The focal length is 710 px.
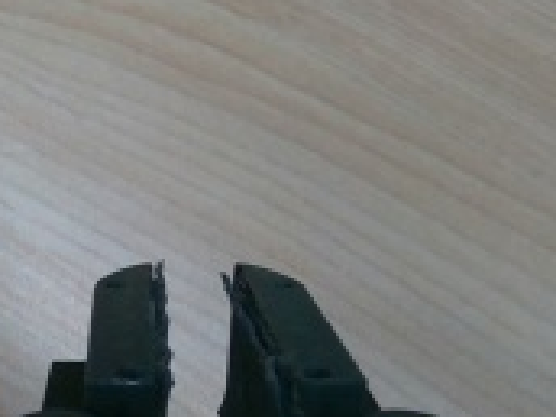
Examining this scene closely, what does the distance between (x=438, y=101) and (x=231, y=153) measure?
0.056m

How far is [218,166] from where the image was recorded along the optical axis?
17.5 centimetres

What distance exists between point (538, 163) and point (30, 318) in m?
0.129

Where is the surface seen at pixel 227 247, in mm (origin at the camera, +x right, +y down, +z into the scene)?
(-12, 9, 166)

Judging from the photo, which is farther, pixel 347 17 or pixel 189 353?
pixel 347 17

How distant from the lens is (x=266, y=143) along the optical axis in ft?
0.590

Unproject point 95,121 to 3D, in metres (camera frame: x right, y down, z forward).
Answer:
(-0.046, -0.022, 0.175)

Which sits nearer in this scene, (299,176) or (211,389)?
(211,389)

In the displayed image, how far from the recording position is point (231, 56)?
0.190 metres

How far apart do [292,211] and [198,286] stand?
0.098 feet

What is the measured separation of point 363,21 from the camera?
7.97 inches

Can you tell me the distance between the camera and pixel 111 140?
0.173 meters

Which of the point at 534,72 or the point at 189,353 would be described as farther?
the point at 534,72

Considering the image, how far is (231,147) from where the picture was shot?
0.178 meters

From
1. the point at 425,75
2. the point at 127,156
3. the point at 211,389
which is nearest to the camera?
the point at 211,389

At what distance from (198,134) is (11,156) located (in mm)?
47

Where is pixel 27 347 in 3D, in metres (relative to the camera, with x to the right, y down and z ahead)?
(-0.055, 0.030, 0.146)

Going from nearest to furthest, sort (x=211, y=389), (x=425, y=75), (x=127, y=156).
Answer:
(x=211, y=389) < (x=127, y=156) < (x=425, y=75)

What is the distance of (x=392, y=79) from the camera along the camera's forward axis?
0.195 m

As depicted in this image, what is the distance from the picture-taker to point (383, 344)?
0.529ft

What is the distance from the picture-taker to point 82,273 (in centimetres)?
15.6

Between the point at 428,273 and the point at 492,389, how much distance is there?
1.14 inches
